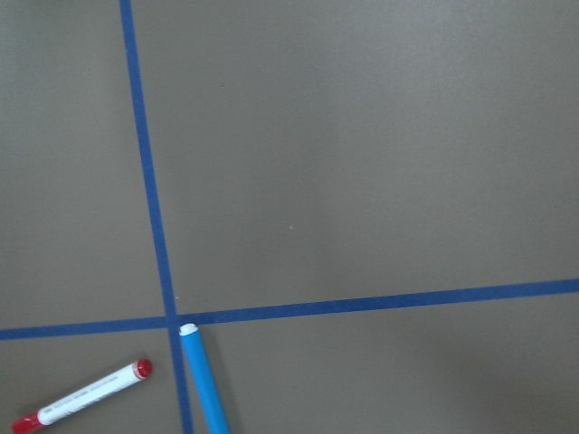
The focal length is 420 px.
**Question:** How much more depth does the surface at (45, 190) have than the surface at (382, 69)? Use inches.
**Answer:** About 2.1 inches.

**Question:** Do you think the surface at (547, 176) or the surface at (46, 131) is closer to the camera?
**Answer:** The surface at (547, 176).

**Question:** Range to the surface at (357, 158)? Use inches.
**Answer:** About 12.6 inches.

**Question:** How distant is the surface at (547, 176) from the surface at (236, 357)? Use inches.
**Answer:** About 10.8 inches.

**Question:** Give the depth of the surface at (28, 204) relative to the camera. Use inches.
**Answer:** About 14.7 inches.

